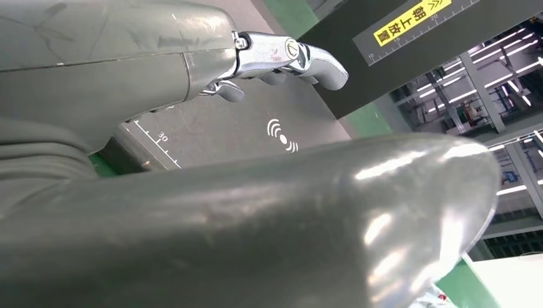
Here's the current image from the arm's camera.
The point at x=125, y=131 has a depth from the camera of 0.208 metres.
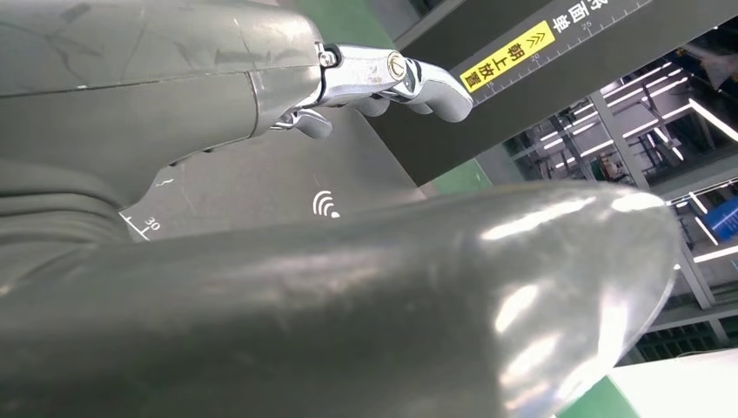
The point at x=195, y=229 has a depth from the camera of 0.238 metres.
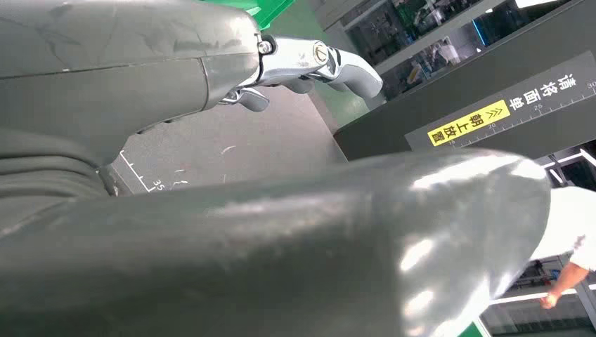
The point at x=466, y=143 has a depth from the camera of 0.395 metres.
